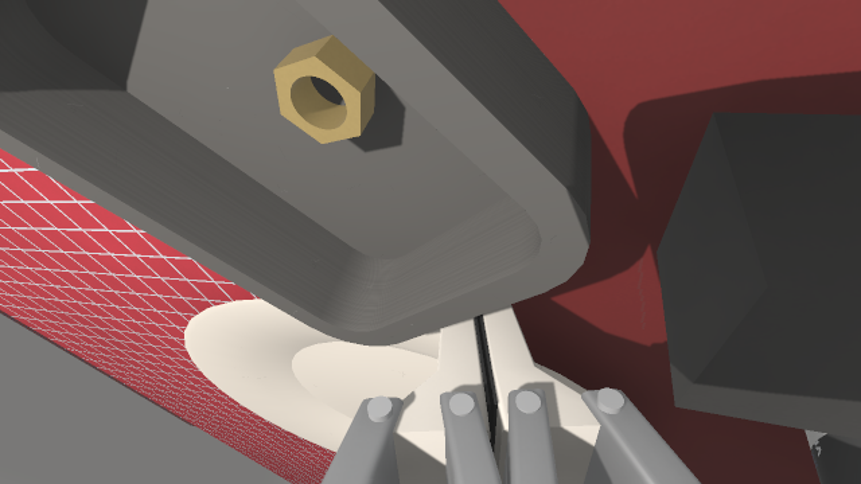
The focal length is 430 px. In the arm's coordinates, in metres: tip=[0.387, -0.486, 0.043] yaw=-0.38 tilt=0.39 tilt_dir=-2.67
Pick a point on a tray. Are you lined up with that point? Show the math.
Tray: pixel (296, 203)
Going straight down, the gripper lands at: (486, 275)
Error right in the picture ≈ -0.052 m
Error up in the picture ≈ 0.020 m
Picture right, in the arm's axes = (cos(yaw), sin(yaw)) = (cos(-0.38), sin(-0.38)) = (0.929, -0.371)
Picture up, in the arm's axes = (-sin(yaw), cos(yaw)) = (0.371, 0.929)
Move = error right × picture right + error up × picture up = -0.052 × (0.929, -0.371) + 0.020 × (0.371, 0.929) = (-0.041, 0.038) m
Goal = tip + move = (0.387, -0.486) + (-0.041, 0.038) = (0.346, -0.448) m
Length of the move = √((-0.041)² + 0.038²) = 0.056 m
Lined up (within 0.02 m)? 0.056 ≥ 0.02, so no
